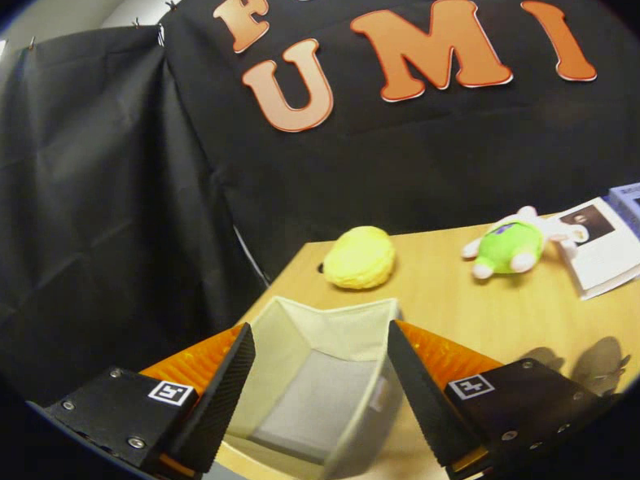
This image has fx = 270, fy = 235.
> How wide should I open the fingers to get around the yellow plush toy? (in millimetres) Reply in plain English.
My estimate is 151 mm.
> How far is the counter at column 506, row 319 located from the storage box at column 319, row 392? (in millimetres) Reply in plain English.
Approximately 322 mm.
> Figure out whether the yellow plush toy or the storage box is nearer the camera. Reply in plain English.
It looks like the storage box is nearer.
